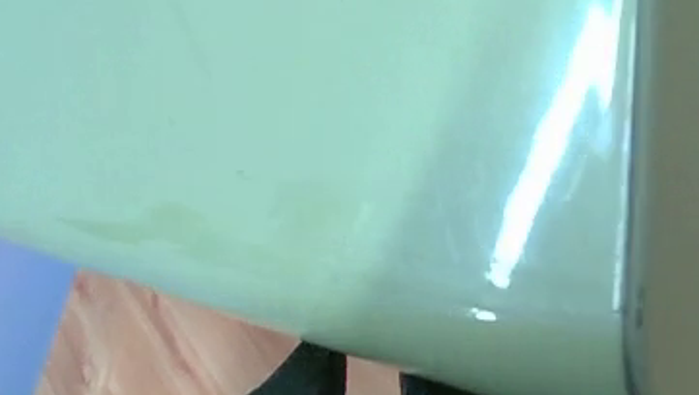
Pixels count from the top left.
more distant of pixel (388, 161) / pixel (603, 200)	pixel (388, 161)
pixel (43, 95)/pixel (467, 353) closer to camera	pixel (467, 353)
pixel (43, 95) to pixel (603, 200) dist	0.13 metres
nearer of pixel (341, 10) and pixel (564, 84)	pixel (564, 84)
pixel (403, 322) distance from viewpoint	0.11 metres
